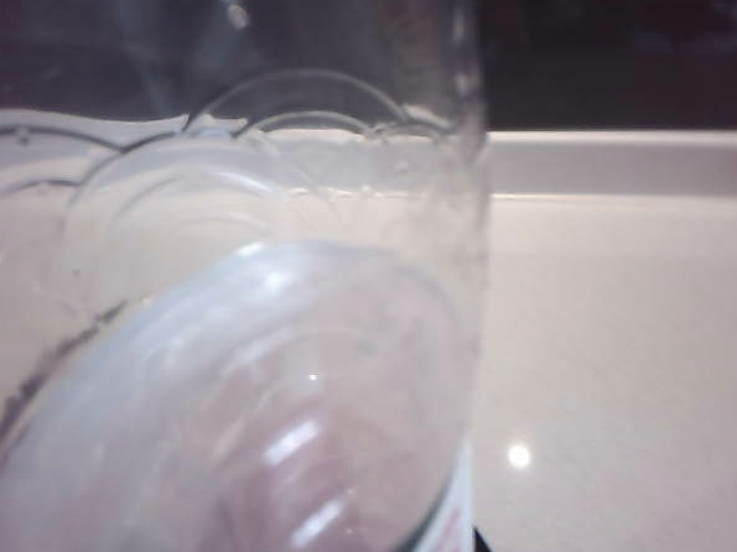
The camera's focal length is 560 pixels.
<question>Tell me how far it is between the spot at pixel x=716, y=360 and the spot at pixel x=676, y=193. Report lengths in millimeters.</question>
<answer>223 mm</answer>
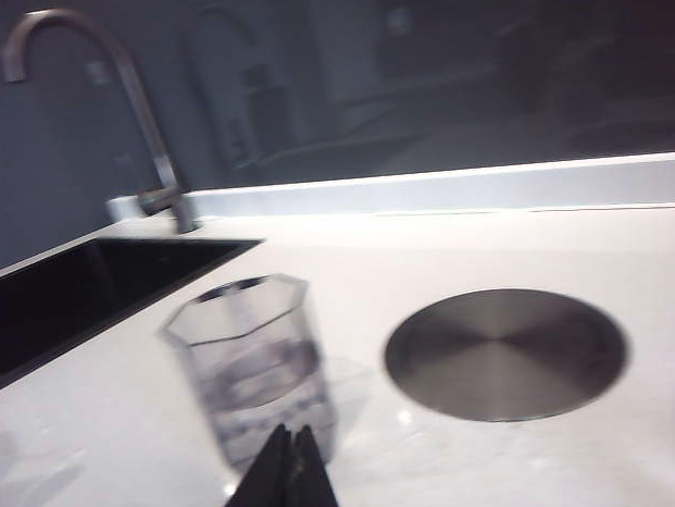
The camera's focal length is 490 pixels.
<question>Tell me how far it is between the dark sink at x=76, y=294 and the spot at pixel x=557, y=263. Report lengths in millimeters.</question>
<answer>670 mm</answer>
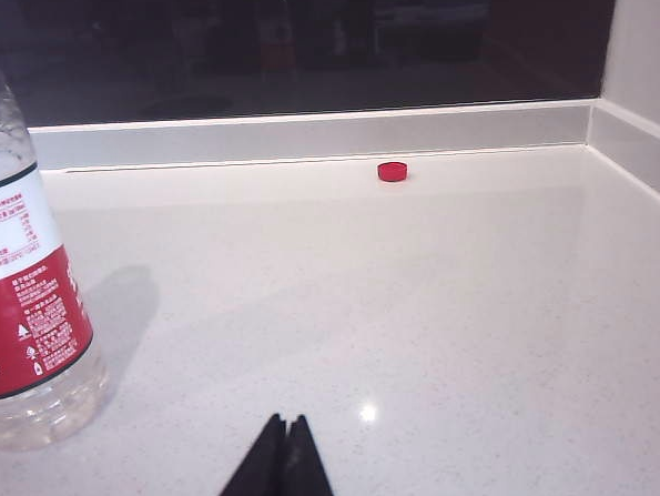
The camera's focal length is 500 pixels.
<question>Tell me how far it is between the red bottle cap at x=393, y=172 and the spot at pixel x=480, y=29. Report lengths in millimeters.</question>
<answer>205 mm</answer>
